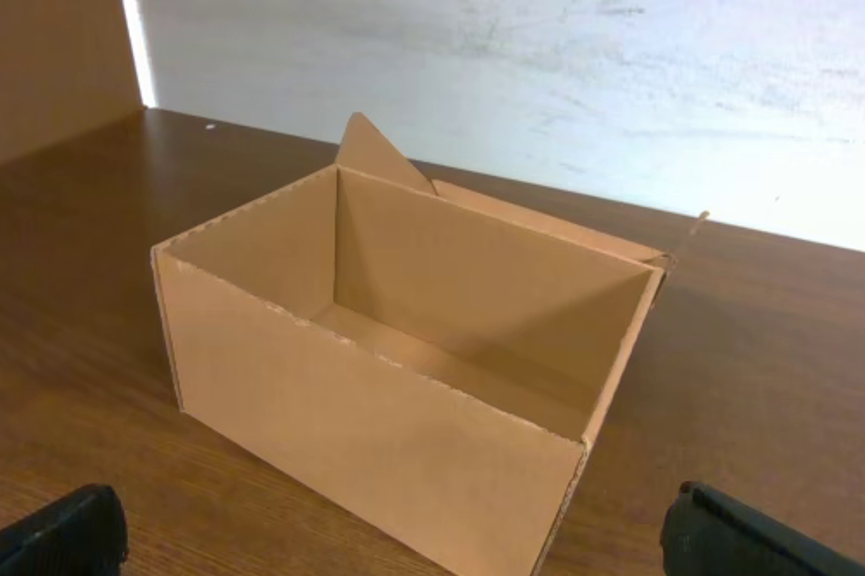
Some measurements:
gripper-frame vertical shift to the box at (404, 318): 90 mm down.
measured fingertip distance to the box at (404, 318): 266 mm.
